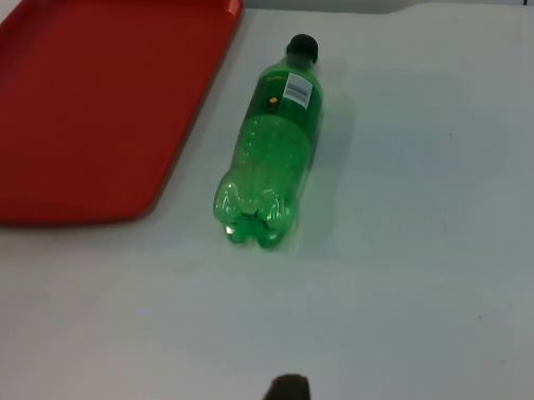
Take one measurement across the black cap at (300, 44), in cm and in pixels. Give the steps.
True span ~ 2.7 cm
Edge pixels: (290, 41), (317, 51)
Apparent span = sqrt((317 - 290)**2 + (51 - 41)**2) = 29 px
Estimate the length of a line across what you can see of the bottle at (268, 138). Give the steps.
True span ~ 6.2 cm
Edge pixels: (240, 131), (313, 149)
Apparent span = sqrt((313 - 240)**2 + (149 - 131)**2) = 75 px
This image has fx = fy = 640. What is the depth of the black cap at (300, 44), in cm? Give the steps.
Distance = focal length * true span / apparent span = 640 * 2.7 / 29 = 59.6 cm
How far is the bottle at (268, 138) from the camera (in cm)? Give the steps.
Distance = focal length * true span / apparent span = 640 * 6.2 / 75 = 52.9 cm
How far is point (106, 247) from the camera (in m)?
0.515
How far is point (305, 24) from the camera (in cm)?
71.3
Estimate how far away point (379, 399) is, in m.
0.422
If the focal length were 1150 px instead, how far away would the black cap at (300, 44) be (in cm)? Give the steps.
Distance = focal length * true span / apparent span = 1150 * 2.7 / 29 = 107.1 cm
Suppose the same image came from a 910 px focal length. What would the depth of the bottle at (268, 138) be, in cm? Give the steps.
Distance = focal length * true span / apparent span = 910 * 6.2 / 75 = 75.2 cm
